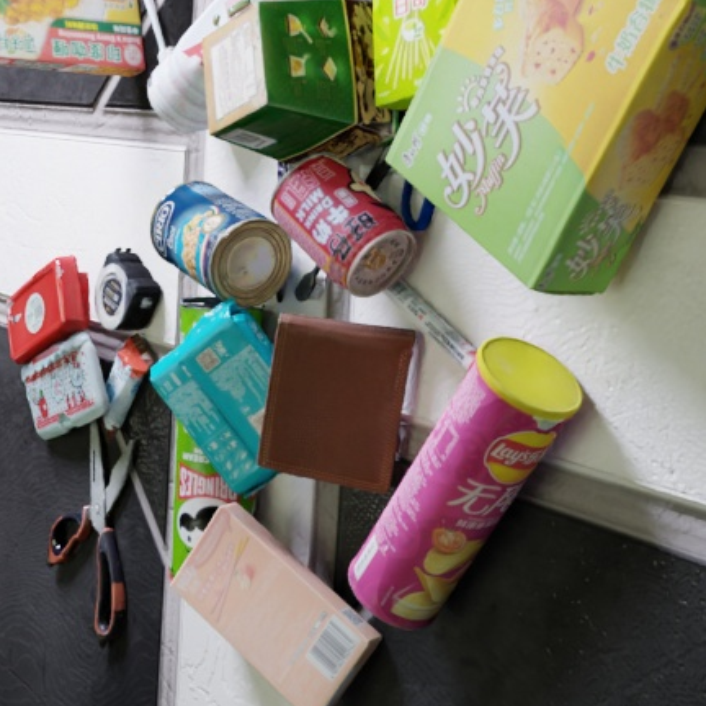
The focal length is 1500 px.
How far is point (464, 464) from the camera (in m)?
0.953
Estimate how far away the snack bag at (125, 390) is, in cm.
138.8
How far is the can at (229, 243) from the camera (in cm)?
120.1
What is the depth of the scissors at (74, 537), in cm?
144.0
